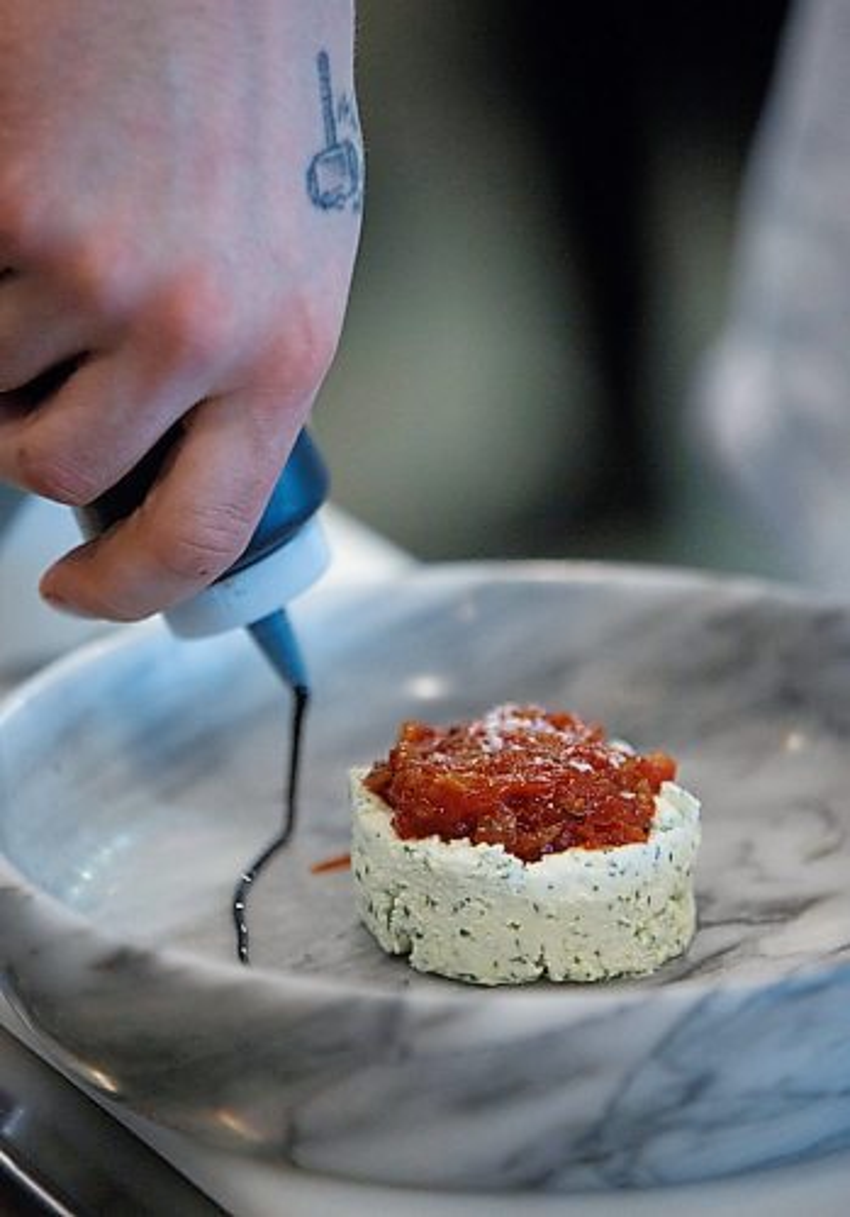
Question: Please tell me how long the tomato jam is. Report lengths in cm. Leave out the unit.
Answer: 6.6

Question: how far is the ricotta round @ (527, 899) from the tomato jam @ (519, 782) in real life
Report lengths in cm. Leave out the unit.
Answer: 2.5

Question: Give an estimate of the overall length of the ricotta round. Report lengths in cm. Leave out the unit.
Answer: 7.2

